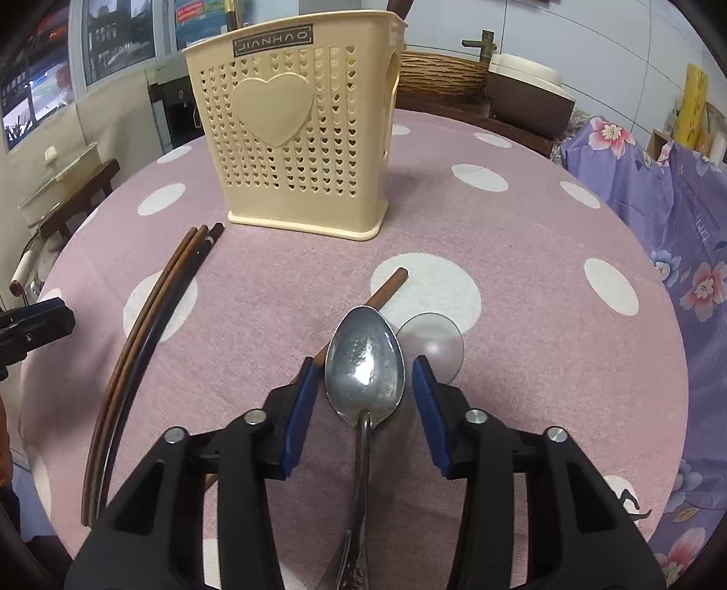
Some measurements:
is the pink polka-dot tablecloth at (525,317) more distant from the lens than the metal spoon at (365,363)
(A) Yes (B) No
A

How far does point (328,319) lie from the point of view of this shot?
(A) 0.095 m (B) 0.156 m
B

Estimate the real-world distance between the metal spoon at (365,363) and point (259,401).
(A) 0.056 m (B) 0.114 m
A

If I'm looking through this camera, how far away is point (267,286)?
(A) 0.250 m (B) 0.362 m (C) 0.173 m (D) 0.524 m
C

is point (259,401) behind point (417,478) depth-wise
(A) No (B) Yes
B

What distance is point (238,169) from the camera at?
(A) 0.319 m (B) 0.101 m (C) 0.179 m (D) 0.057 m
C

